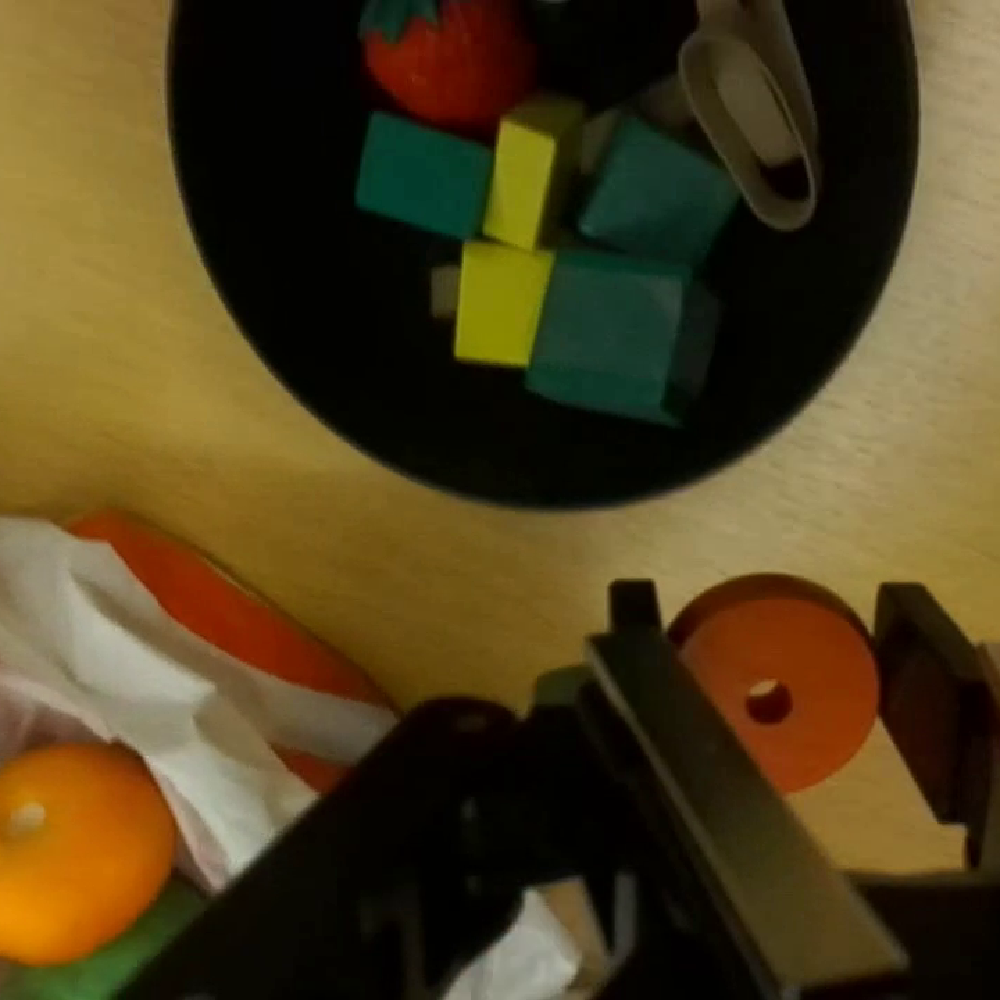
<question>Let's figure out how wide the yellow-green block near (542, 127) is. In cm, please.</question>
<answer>around 2.1 cm</answer>
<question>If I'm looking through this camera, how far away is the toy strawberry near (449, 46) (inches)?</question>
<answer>around 9.6 in</answer>
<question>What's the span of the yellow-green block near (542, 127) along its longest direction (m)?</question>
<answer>around 0.040 m</answer>
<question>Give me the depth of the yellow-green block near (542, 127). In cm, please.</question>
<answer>around 25.9 cm</answer>
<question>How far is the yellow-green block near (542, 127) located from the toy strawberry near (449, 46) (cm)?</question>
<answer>around 3.0 cm</answer>
